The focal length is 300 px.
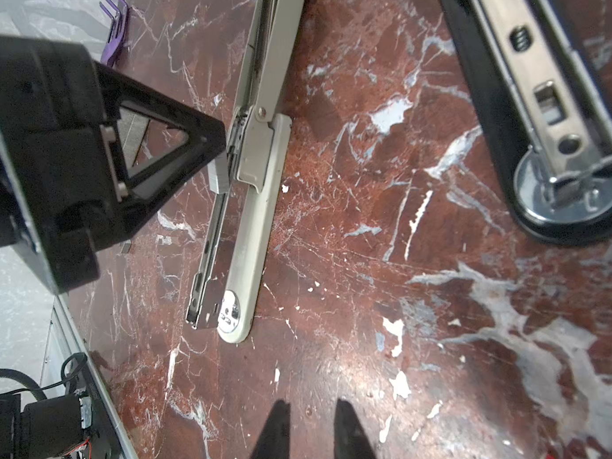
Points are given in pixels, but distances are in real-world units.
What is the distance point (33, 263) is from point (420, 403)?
0.16 metres

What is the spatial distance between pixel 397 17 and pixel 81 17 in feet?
2.06

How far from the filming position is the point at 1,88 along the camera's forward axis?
7.5cm

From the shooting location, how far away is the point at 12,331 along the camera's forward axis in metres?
0.57

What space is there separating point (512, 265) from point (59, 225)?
155 millimetres

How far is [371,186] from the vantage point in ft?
0.52

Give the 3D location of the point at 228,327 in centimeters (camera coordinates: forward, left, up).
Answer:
(20.7, 5.4, -6.5)

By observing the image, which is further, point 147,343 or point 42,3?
point 42,3

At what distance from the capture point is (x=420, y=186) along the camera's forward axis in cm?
14.2

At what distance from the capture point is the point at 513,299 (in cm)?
11.3

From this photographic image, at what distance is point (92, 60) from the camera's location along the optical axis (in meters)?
0.09

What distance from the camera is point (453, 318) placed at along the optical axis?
0.412 ft

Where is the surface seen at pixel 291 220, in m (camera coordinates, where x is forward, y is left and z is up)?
(0.195, 0.010, 0.005)

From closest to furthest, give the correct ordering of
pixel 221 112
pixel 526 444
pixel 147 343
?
pixel 526 444 < pixel 221 112 < pixel 147 343

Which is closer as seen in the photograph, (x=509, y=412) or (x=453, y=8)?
(x=509, y=412)

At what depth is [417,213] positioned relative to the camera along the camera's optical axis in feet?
0.46

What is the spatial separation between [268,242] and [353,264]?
0.07 meters

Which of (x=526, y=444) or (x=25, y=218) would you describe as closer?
(x=25, y=218)

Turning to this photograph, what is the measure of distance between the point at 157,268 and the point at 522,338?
0.31 meters

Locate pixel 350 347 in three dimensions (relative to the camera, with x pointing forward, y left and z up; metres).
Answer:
(0.156, -0.024, -0.059)

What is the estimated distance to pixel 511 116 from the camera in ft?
0.38

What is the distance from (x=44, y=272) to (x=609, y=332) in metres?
0.18

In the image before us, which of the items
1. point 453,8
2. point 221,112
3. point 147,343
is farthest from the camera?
point 147,343
